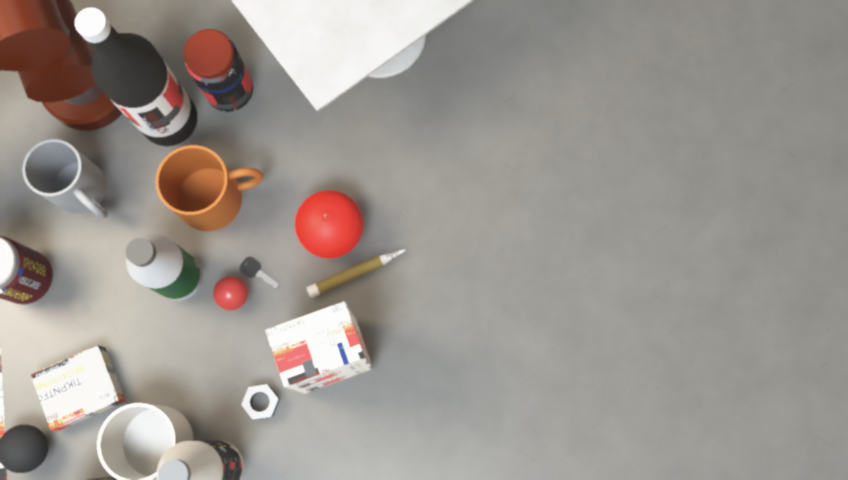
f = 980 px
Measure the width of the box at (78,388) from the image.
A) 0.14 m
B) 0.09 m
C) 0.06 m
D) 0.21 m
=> B
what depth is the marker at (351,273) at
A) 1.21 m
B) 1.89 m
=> A
